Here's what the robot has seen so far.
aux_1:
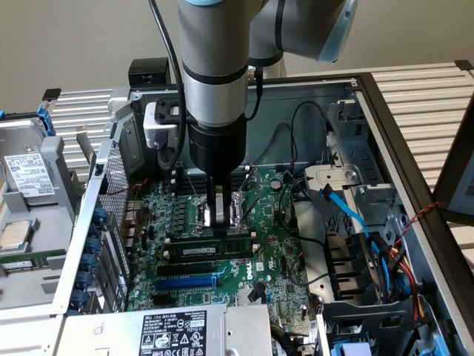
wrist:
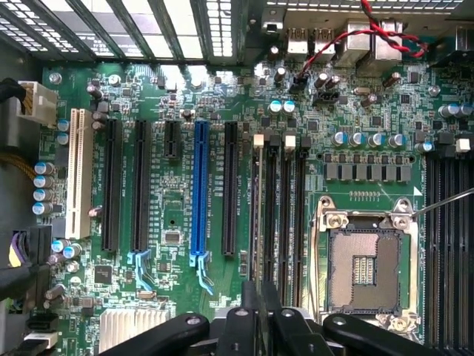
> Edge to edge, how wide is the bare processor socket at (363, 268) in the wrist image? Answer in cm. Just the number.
4.9
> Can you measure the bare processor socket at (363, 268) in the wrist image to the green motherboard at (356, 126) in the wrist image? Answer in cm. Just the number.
10.1
